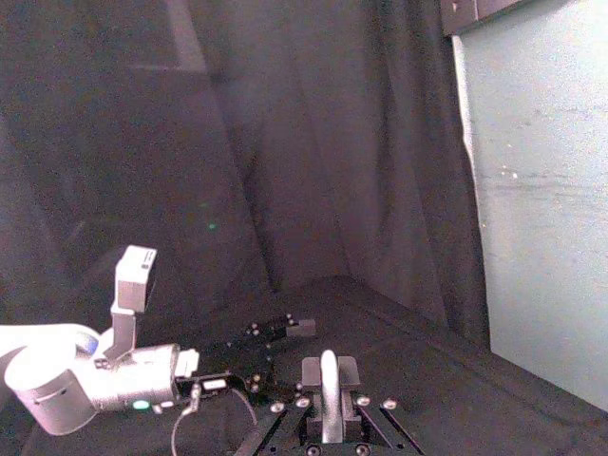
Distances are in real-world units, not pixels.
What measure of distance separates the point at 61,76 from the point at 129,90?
114 mm

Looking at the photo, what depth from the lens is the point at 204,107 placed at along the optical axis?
0.741 meters

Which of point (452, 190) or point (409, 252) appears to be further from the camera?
point (409, 252)

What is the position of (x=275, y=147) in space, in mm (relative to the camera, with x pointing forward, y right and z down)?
(800, -59, -173)

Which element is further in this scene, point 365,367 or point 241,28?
point 241,28

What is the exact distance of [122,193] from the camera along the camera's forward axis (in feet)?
2.390

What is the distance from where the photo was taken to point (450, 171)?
806 mm

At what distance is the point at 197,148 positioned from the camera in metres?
0.753

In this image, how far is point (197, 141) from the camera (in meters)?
0.750

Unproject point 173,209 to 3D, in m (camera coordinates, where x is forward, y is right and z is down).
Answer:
(0.763, -0.266, -0.039)

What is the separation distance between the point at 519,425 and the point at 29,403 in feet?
1.584

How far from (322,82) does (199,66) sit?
0.819 ft

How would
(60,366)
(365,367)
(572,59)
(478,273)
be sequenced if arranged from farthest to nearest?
1. (478,273)
2. (572,59)
3. (365,367)
4. (60,366)

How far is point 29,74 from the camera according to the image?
653 millimetres

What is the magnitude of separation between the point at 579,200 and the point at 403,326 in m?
0.372

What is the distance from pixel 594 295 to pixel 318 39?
706 mm

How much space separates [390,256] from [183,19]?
0.662 meters

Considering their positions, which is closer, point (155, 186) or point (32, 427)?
point (32, 427)

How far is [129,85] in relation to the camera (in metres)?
0.697

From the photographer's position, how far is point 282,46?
29.58 inches

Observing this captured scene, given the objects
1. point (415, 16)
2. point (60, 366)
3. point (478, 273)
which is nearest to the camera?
point (60, 366)

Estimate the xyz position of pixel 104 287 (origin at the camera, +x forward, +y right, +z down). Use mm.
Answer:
(755, -404, 120)

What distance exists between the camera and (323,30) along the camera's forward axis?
75.5 centimetres
